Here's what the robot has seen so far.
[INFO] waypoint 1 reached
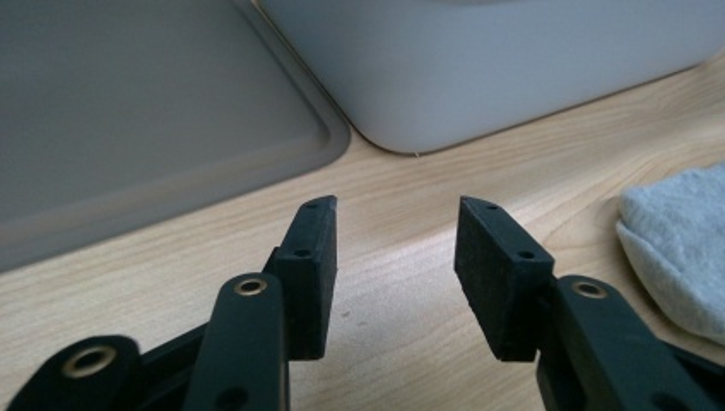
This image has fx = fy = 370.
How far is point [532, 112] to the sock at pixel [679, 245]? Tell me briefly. 0.092 meters
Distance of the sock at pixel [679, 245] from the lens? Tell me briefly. About 0.146 meters.
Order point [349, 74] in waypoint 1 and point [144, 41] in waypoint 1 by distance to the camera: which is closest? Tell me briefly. Closer: point [349, 74] in waypoint 1
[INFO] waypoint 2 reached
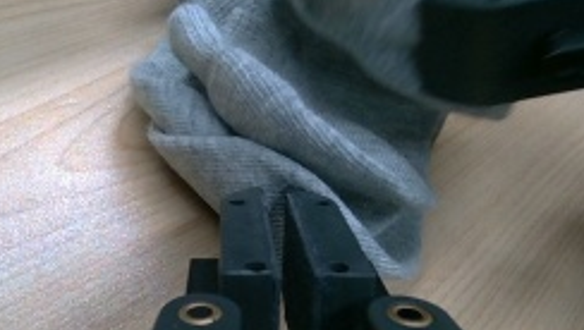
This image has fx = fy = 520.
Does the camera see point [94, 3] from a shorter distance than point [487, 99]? no
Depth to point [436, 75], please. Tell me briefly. 0.103 meters or so.
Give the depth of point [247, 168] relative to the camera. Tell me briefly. About 0.101 meters.
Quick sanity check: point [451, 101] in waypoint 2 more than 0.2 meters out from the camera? no
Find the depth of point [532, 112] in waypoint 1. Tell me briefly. Depth: 0.200 meters.
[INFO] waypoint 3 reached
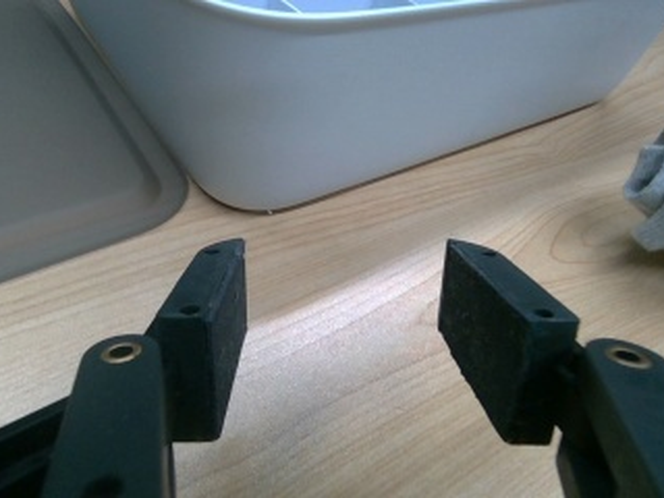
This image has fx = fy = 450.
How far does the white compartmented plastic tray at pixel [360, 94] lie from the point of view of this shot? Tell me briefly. Close to 0.156 meters.
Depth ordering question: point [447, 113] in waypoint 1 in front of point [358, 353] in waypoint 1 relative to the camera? no
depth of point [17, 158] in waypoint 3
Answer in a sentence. It's about 0.167 meters away.
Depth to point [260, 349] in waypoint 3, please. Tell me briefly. Looks like 0.138 meters.
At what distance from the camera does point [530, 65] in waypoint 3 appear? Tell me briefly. Depth: 0.211 meters.
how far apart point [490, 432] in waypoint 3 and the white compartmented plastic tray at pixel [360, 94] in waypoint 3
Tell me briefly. Around 0.116 meters, point to point.
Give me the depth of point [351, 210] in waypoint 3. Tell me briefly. Somewhere near 0.189 meters.
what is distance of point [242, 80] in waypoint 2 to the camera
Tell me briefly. Around 0.100 meters.
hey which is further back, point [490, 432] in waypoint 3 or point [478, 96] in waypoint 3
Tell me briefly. Point [478, 96] in waypoint 3.
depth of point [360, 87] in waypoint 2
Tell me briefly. Estimated at 0.130 meters.
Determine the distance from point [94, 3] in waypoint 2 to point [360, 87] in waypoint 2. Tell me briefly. Looks like 0.077 meters.
